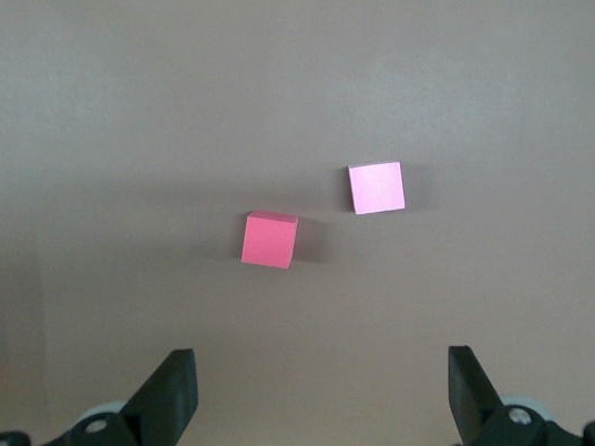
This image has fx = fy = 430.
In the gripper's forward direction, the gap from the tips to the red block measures 0.374 m.
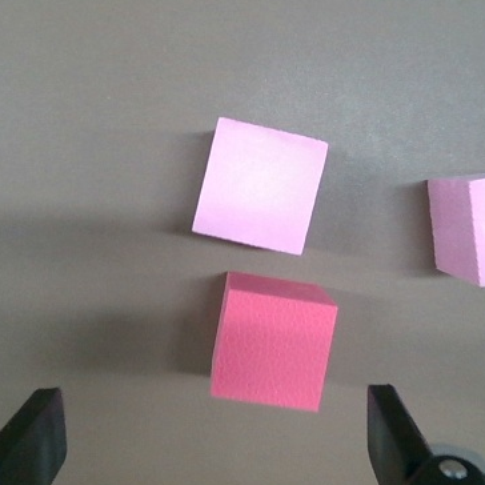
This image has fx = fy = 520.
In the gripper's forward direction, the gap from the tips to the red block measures 0.106 m.
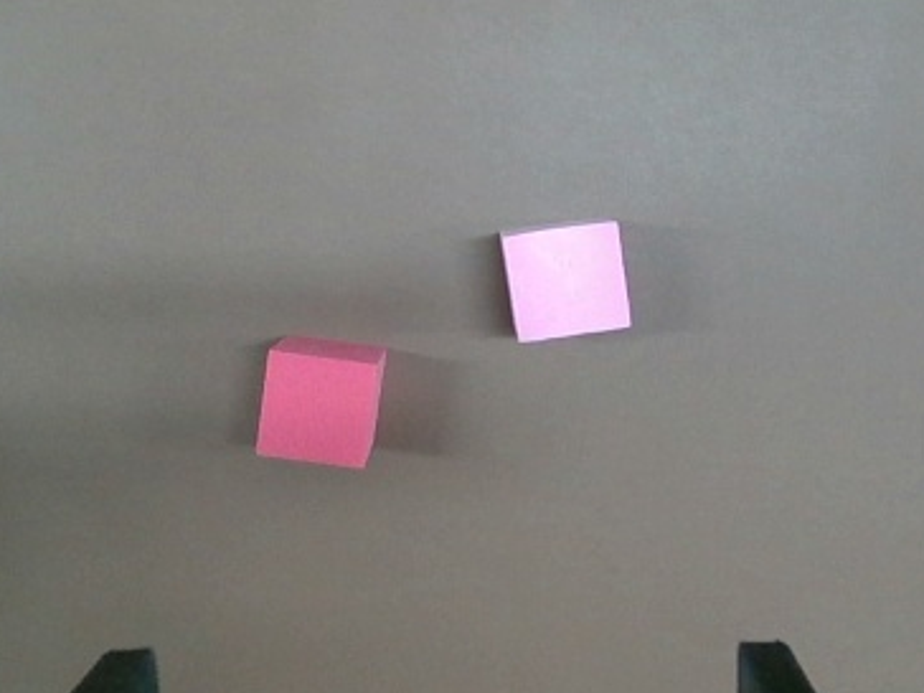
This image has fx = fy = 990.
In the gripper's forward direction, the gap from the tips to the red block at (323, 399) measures 0.371 m.
